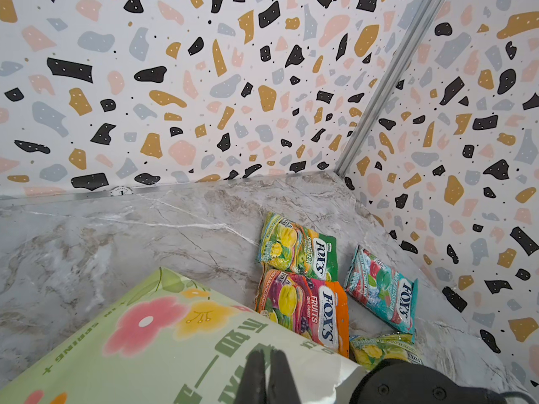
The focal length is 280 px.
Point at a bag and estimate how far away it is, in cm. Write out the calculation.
Pixel: (303, 303)
Edge pixels: (260, 281), (348, 322)
Span in the image = sqrt((348 - 260)^2 + (322 - 281)^2) = 97 px
Actual span ≈ 16.1 cm
Distance from the camera = focal length * actual span / span in the image = 280 * 16.1 / 97 = 46.5 cm
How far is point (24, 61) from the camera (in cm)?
36.1
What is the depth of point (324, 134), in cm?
75.0
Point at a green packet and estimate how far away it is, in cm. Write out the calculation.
Pixel: (297, 250)
Edge pixels: (260, 236), (336, 261)
Span in the image = sqrt((336 - 260)^2 + (261 - 236)^2) = 80 px
Actual span ≈ 16.4 cm
Distance from the camera = focal length * actual span / span in the image = 280 * 16.4 / 80 = 57.4 cm
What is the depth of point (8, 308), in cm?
34.8
